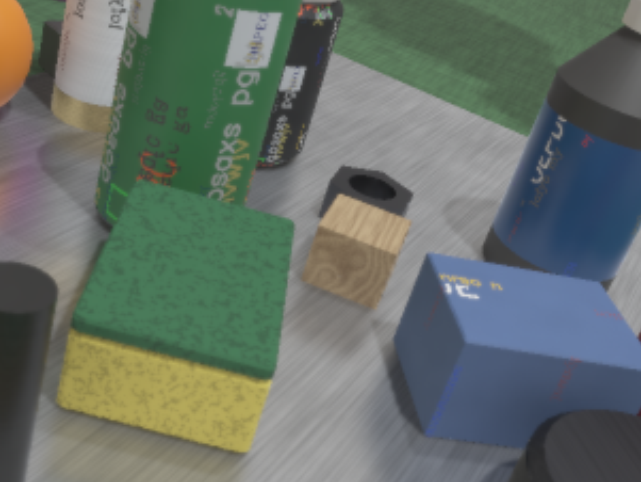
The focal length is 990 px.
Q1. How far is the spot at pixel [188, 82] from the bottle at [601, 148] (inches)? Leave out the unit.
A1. 7.3

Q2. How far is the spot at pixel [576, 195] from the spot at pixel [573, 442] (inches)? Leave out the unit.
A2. 6.3

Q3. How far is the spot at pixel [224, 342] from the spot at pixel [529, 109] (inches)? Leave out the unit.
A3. 18.4

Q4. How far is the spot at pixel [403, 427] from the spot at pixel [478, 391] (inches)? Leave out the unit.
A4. 1.2

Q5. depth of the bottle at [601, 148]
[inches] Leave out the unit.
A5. 17.4

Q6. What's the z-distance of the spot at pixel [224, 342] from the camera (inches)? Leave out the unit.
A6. 12.2

